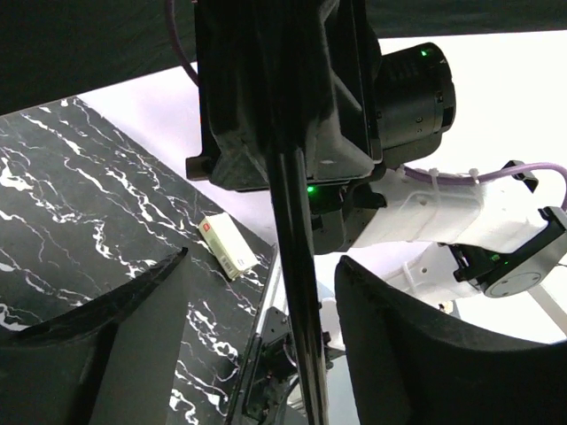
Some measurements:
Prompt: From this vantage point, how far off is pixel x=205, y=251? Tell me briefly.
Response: Somewhere near 0.664 meters.

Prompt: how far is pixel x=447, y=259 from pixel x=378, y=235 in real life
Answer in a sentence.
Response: It's about 0.163 meters.

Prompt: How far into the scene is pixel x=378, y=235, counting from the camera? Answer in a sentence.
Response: I'd say 0.321 meters.

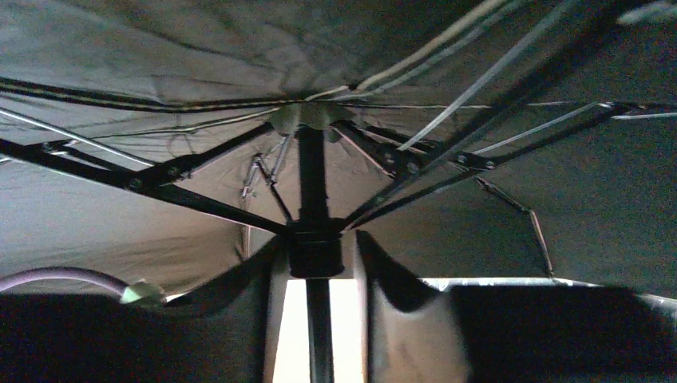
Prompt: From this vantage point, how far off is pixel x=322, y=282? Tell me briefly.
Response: Somewhere near 0.132 meters.

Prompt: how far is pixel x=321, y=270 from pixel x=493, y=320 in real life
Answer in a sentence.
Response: It's about 0.102 meters.

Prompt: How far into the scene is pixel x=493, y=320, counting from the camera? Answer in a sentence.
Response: I'd say 0.031 meters.

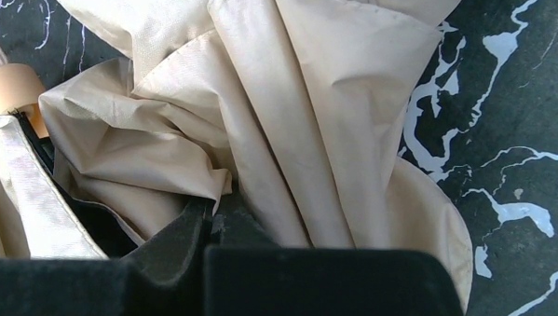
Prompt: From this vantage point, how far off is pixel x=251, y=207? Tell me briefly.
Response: Somewhere near 0.119 meters.

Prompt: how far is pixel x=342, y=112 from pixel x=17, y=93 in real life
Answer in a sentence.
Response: It's about 0.139 meters.

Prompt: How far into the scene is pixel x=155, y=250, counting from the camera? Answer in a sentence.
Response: I'd say 0.082 meters.

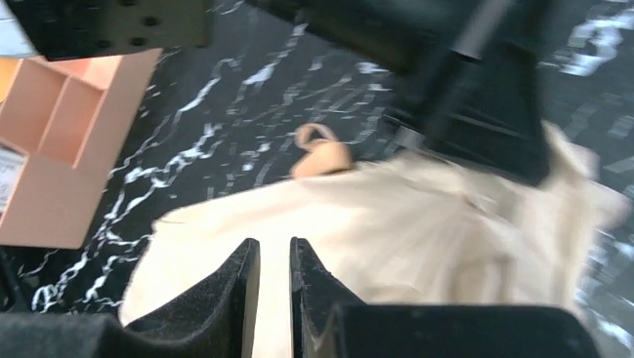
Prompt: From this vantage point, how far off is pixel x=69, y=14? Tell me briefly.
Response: Somewhere near 0.159 meters.

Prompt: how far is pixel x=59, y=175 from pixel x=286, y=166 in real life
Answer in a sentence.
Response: It's about 0.213 meters.

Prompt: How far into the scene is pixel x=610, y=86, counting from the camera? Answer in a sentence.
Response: I'd say 0.287 meters.

